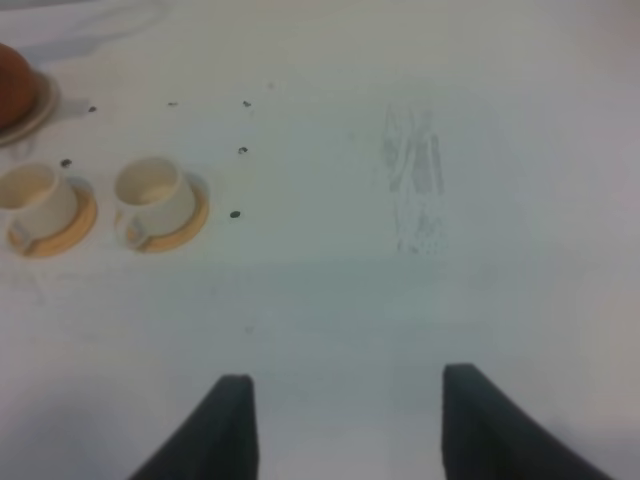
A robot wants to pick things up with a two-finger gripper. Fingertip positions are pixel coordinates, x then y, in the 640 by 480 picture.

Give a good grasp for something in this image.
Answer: [[106, 232], [205, 188]]

